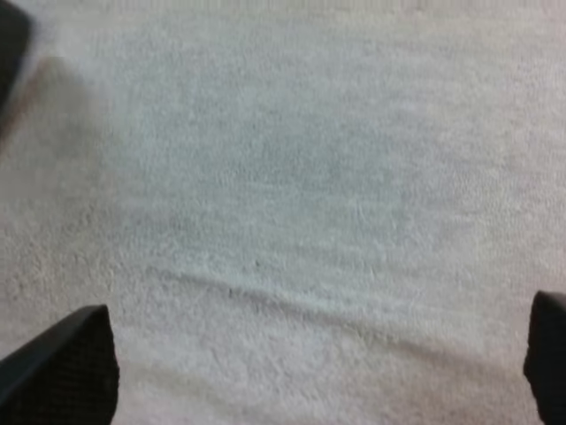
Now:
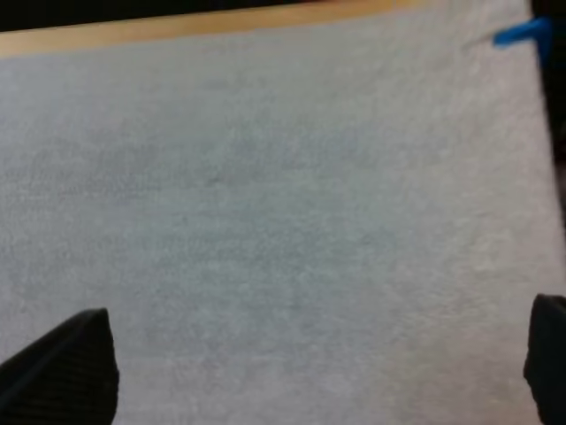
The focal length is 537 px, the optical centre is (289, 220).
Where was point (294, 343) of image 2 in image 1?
[503, 208]
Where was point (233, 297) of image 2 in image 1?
[431, 146]
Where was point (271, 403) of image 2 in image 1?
[468, 266]
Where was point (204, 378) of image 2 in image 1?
[391, 227]
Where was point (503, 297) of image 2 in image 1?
out of view
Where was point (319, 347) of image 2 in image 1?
[533, 216]
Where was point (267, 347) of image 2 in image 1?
[468, 207]
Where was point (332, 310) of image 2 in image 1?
[554, 178]
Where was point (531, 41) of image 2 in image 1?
out of view
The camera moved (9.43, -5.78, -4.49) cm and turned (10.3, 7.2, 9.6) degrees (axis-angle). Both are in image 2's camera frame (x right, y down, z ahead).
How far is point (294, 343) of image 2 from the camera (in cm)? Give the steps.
In image 1: (503, 208)
Lens distortion: small
Corrected for the turn = (503, 208) rotated by (-10.3, -7.2, -9.6) degrees = (433, 274)
Parallax in x = 433 - 294 = 139 px
Pixels from centre = 433 - 289 = 144 px
Depth = (focal length × move right - pixels from centre × move ahead) / parallax = (537 × 9.43 - 144 × (-4.49)) / 139 = (5063.91 - (-646.56)) / 139 = 5710.47 / 139 = 41.1 cm
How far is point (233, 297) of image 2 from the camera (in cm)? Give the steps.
In image 1: (431, 146)
Lens distortion: small
Corrected for the turn = (431, 146) rotated by (-10.3, -7.2, -9.6) degrees = (354, 227)
Parallax in x = 354 - 233 = 121 px
Pixels from centre = 354 - 289 = 65 px
Depth = (focal length × move right - pixels from centre × move ahead) / parallax = (537 × 9.43 - 65 × (-4.49)) / 121 = (5063.91 - (-291.85)) / 121 = 5355.76 / 121 = 44.3 cm
